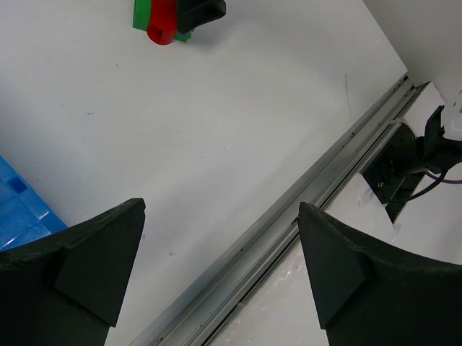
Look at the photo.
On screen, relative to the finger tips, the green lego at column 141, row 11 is higher.
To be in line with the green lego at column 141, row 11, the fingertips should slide 11.5 cm to the left.
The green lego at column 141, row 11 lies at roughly 37.3 cm from the camera.
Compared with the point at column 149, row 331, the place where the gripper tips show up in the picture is higher.
